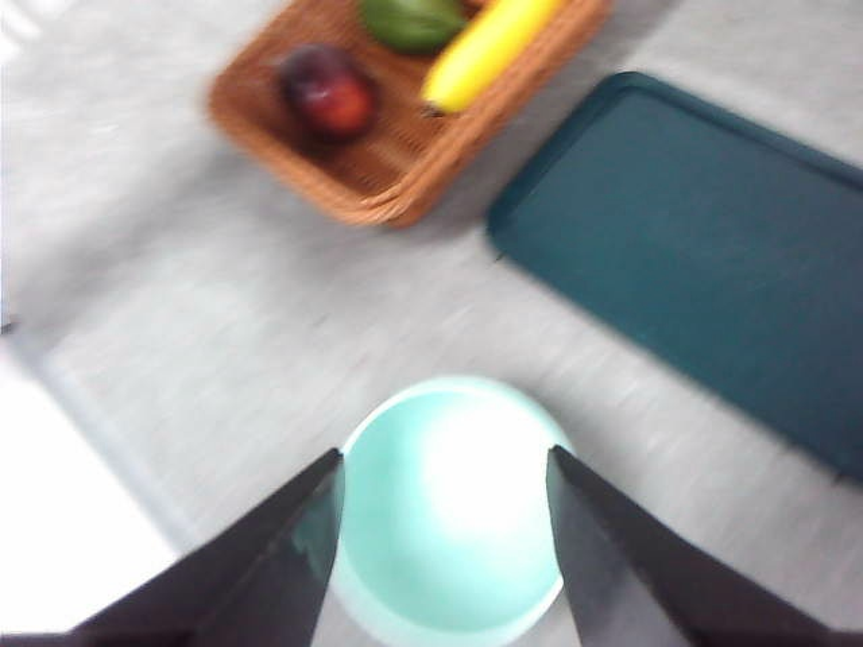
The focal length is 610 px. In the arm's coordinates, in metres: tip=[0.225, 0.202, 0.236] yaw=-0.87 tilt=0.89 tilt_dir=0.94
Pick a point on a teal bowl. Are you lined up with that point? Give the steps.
Teal bowl: at (448, 562)
Spot straight below the gripper: (559, 571)
Gap right in the image ~ -0.054 m
Gap up in the image ~ 0.003 m
Image right, in the arm's axes = (cos(yaw), sin(yaw)) = (cos(-0.87), sin(-0.87)) = (0.645, -0.764)
Image up, in the arm's axes = (-sin(yaw), cos(yaw)) = (0.764, 0.645)
Move = gap right * image right + gap up * image up = -0.054 * (0.645, -0.764) + 0.003 * (0.764, 0.645) = (-0.033, 0.043) m
New position = tip + move = (0.225, 0.202) + (-0.033, 0.043) = (0.192, 0.245) m
Distance to move = sqrt((-0.033)**2 + 0.043**2) = 0.054 m
Lined up (within 0.02 m)? 0.054 >= 0.02, so no
